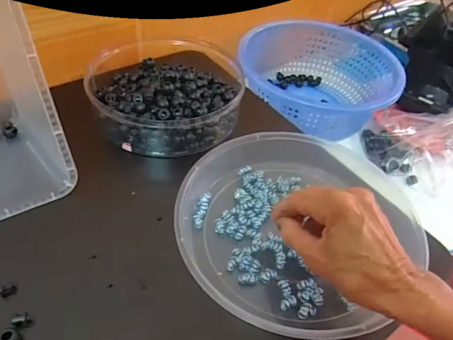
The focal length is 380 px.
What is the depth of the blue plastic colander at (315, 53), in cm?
67.7
